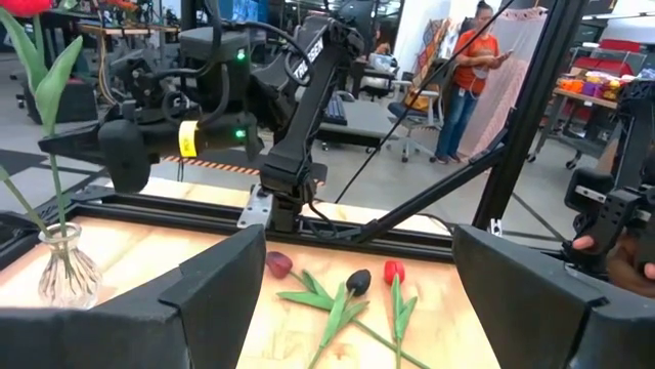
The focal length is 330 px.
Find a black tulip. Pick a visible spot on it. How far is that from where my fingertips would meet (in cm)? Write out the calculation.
Where the fingertips would meet: pixel (361, 245), depth ~ 11.0 cm
Black tulip: pixel (358, 283), depth ~ 49.7 cm
Forward = object depth - fingertip depth = 49.7 - 11.0 = 38.7 cm
Right of the fingertips ~ 3.2 cm
Down from the fingertips ~ 12.4 cm
Straight-line distance = sqrt(forward**2 + right**2 + down**2) = sqrt(38.7**2 + 3.2**2 + 12.4**2) = 40.8 cm
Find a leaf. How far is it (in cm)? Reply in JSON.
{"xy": [48, 92], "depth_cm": 31.3}
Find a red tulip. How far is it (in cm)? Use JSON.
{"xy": [394, 268], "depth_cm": 54.3}
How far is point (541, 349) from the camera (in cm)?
7.1
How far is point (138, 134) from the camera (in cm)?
28.9
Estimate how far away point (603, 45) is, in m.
4.685
